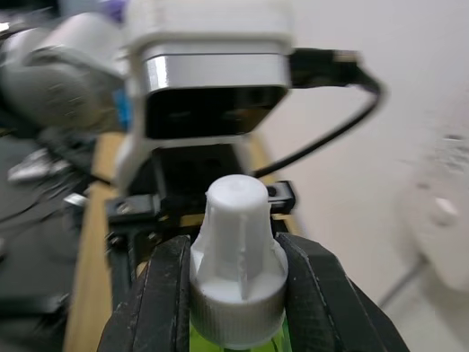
Query: How wide is the small white cap where the fingers would close on it? Answer in centimetres.
Result: Something like 2.4cm.
Query: How far back from the lens is the small white cap? Answer in centimetres.
Result: Its depth is about 8.1cm.
Query: Give me a length estimate for the small white cap. Answer in centimetres.
Result: Approximately 4.4cm.
